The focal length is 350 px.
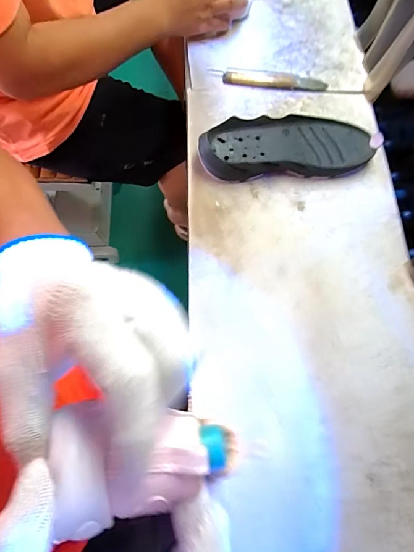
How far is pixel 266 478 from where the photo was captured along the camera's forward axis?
0.363 meters

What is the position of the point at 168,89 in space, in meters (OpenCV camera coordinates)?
(-0.099, -0.477, 0.892)

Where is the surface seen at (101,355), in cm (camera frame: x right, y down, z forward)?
(-4.9, 3.6, 16.0)

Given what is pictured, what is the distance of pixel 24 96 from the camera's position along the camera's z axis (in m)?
0.492

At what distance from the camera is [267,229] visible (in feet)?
1.553

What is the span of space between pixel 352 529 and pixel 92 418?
1.033 ft

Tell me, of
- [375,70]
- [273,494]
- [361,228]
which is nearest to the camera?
[273,494]

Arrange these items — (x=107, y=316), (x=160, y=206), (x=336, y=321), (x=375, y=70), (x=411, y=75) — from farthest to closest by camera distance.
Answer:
1. (x=160, y=206)
2. (x=411, y=75)
3. (x=375, y=70)
4. (x=336, y=321)
5. (x=107, y=316)

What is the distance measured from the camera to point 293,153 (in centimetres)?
50.4

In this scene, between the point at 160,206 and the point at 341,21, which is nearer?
the point at 341,21

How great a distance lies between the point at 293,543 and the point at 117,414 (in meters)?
0.306

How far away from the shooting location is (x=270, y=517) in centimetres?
35.2

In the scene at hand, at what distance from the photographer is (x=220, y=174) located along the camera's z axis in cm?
48.4

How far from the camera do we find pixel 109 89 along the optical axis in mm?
710

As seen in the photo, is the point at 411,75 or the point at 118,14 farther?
the point at 411,75

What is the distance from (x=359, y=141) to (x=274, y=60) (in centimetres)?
21.4

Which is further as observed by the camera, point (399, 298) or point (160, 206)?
point (160, 206)

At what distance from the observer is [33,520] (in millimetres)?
162

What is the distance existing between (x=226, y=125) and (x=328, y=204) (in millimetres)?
182

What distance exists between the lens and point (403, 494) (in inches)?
14.41

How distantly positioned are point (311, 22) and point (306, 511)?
756mm

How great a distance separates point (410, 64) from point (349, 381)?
0.580m

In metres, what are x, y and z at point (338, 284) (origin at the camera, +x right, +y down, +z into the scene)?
(0.170, 0.012, 0.448)
